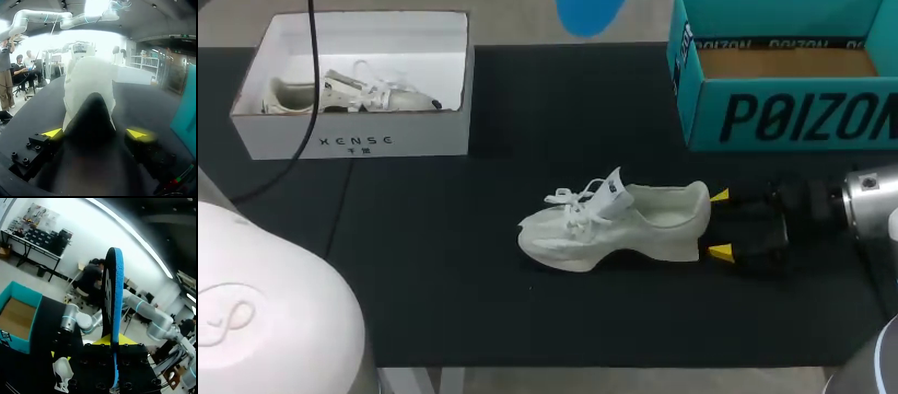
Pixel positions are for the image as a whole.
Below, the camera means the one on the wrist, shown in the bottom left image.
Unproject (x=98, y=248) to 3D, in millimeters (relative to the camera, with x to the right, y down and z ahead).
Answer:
(-21, -1473, 2902)

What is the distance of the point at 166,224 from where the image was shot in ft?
6.189

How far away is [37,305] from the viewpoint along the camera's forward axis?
27.81 inches

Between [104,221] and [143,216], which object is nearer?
[143,216]

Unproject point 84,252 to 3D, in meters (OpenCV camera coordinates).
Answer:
(-0.441, -1.316, 2.896)

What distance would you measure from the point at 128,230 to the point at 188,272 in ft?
8.491

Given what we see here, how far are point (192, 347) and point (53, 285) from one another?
10.203 ft

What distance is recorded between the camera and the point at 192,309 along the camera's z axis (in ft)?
14.730

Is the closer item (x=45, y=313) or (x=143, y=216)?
(x=45, y=313)

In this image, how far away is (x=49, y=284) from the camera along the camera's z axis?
2576mm

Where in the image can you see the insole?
[117,288]

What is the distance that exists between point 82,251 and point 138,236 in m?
1.761

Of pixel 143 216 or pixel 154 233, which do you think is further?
pixel 154 233

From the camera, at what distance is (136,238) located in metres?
2.653

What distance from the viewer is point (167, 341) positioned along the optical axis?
3.286ft

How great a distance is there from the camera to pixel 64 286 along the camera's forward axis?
2.975 meters

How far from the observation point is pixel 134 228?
2.298 metres

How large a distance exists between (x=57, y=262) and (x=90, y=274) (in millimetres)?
1238
